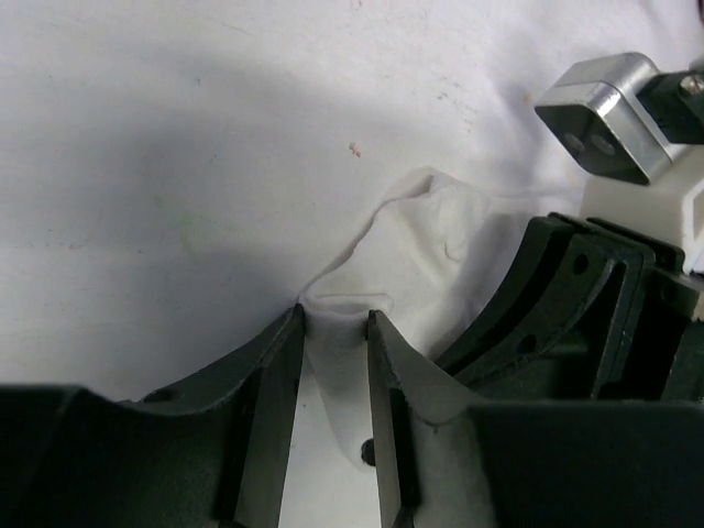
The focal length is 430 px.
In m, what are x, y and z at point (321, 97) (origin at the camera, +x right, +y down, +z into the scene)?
(-0.009, -0.054, 0.138)

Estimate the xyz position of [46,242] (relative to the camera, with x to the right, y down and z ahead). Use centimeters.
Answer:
(-7.2, -0.6, 10.2)

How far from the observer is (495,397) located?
0.16 m

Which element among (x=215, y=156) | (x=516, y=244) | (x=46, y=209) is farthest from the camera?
(x=516, y=244)

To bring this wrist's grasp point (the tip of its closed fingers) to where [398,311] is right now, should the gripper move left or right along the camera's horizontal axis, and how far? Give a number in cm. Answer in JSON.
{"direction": "right", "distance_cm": 2.5}

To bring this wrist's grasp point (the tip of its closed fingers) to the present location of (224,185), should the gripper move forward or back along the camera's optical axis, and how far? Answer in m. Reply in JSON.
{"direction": "back", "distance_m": 0.024}

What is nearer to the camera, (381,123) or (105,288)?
(105,288)

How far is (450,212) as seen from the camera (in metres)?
0.17

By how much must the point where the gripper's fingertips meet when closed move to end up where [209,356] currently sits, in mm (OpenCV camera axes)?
(-38, 11, -14)

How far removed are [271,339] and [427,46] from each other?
12.2cm

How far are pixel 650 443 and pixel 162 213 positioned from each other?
0.378ft

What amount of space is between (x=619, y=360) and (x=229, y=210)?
5.51 inches

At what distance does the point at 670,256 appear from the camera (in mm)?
144

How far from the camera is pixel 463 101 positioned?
179mm

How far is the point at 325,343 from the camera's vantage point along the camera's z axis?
0.502 feet

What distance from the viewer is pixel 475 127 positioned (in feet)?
0.61

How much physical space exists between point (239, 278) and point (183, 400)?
0.222 ft

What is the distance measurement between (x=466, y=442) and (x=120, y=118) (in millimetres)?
110

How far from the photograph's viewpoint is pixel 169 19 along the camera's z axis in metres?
0.11

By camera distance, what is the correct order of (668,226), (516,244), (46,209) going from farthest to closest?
(516,244) → (668,226) → (46,209)

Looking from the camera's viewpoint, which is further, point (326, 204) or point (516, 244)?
point (516, 244)

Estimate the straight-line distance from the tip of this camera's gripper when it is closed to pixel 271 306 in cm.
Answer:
2.2

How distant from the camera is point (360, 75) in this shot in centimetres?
14.5

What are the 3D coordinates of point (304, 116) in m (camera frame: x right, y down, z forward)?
(-0.015, -0.048, 0.135)

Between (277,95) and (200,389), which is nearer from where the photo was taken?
(200,389)

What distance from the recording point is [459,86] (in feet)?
0.57
